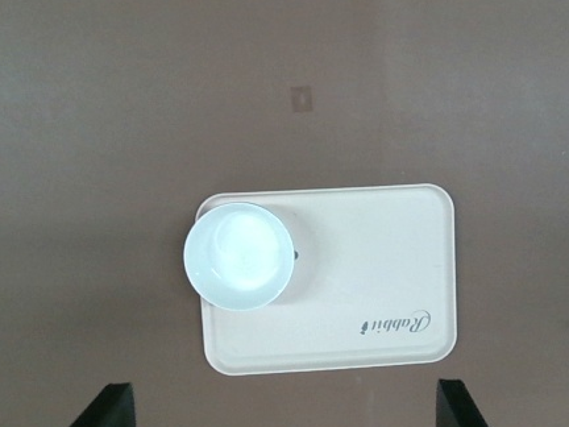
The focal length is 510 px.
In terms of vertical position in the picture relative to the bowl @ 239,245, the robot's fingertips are further down.
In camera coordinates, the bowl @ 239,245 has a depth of 23.2 in.
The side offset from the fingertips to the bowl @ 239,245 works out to 3.3 in to the left.
